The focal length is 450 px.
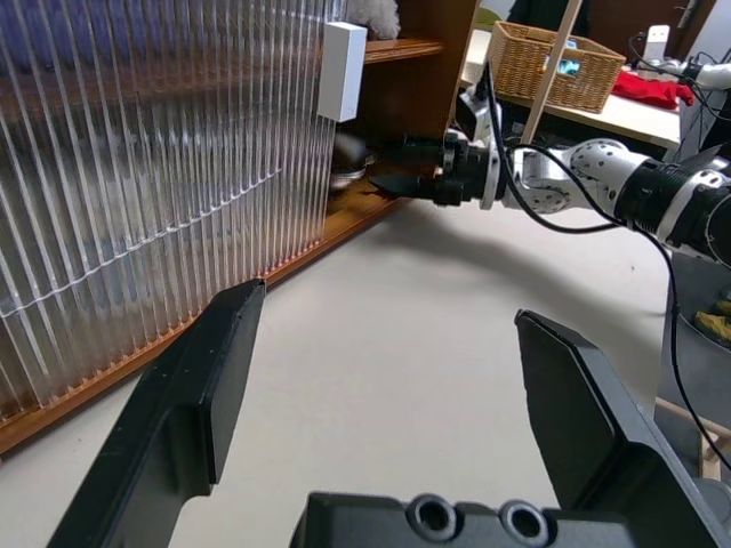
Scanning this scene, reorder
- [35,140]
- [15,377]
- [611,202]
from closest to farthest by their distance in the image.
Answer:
[35,140] < [15,377] < [611,202]

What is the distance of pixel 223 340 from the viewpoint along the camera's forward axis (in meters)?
0.079

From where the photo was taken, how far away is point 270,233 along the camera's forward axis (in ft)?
1.047

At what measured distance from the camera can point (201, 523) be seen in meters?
0.202

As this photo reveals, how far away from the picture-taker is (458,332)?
0.343 meters

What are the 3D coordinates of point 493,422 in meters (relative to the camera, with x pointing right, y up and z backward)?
(0.078, -0.090, -0.274)

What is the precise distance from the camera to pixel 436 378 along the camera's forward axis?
0.301 meters

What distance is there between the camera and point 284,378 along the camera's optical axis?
283mm

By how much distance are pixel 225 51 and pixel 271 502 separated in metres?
0.222

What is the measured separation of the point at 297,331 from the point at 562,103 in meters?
1.005

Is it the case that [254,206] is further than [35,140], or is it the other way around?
[254,206]

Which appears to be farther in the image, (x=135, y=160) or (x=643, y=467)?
(x=135, y=160)

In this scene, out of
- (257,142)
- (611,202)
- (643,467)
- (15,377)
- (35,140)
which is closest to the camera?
(643,467)

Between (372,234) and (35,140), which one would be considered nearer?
(35,140)

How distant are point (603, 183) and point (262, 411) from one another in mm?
336

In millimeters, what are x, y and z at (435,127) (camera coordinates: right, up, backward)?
(76, 160, -484)

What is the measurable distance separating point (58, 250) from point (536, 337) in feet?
0.651

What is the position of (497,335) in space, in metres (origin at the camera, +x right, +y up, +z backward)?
(0.101, -0.046, -0.346)

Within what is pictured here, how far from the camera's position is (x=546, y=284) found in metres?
0.415

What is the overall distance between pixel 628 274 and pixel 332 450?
36.1cm

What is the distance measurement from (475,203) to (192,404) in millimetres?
498

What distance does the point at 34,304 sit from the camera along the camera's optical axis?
0.646 ft

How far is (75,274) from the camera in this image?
207 mm
